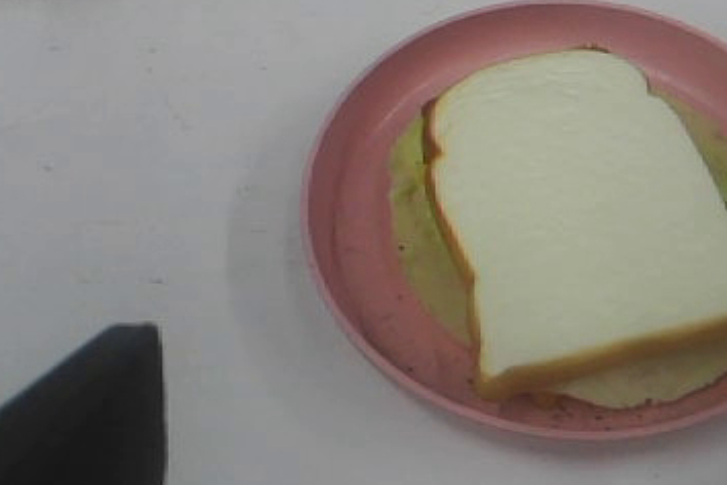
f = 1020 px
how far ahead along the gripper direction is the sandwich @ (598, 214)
23.4cm
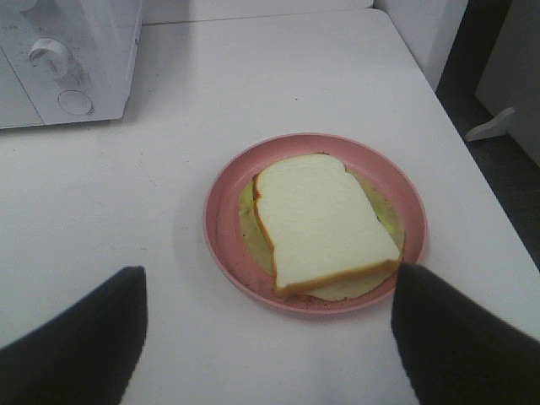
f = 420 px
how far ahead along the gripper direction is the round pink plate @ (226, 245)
25.7cm
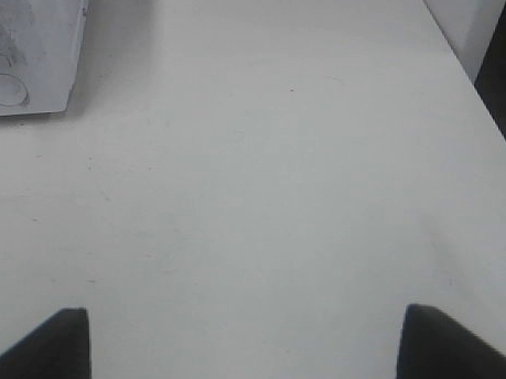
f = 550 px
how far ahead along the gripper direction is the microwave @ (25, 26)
36.8cm
